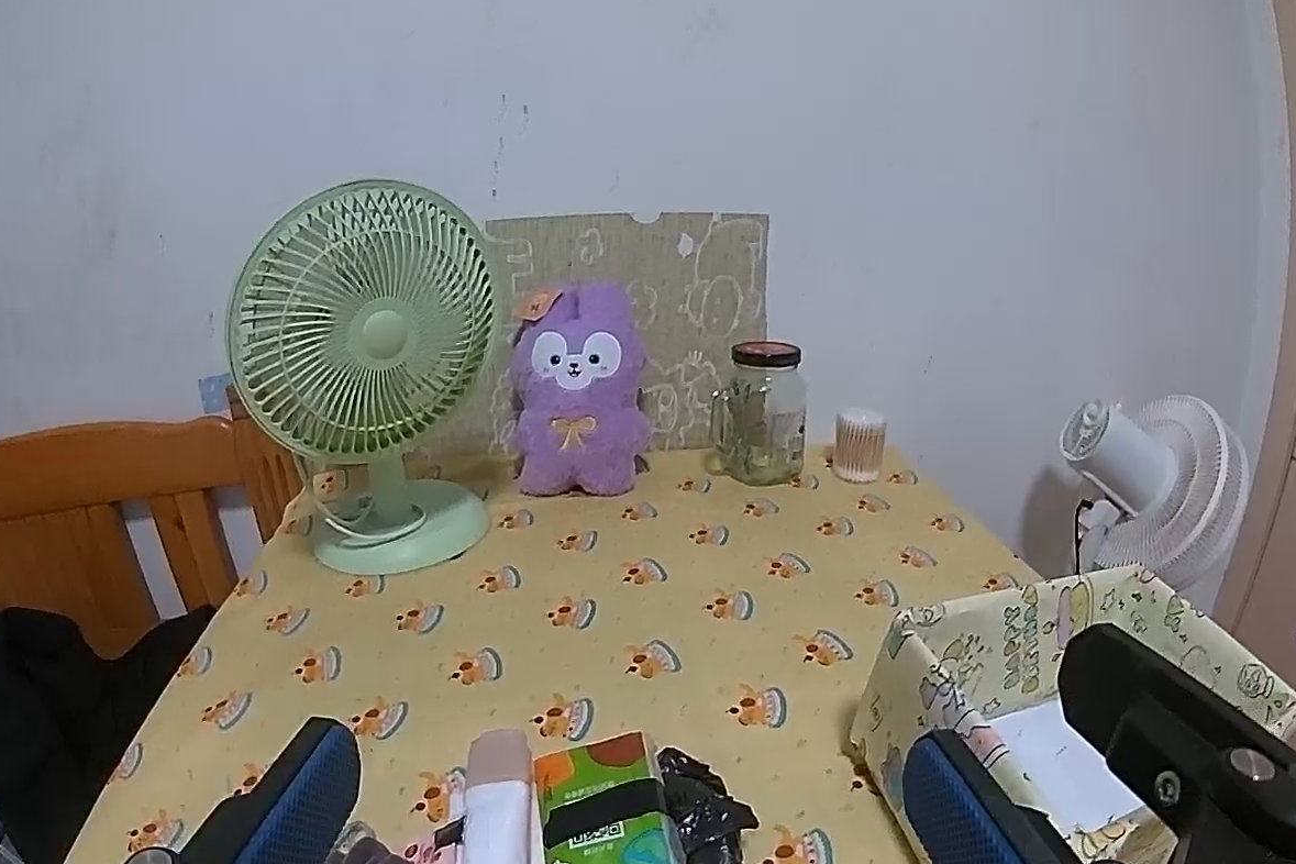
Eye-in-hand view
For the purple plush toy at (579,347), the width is 12.3 centimetres.
